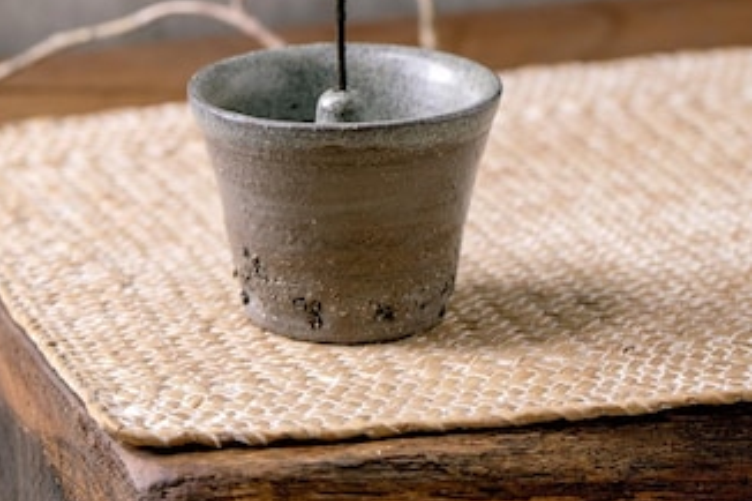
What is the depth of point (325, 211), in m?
0.836
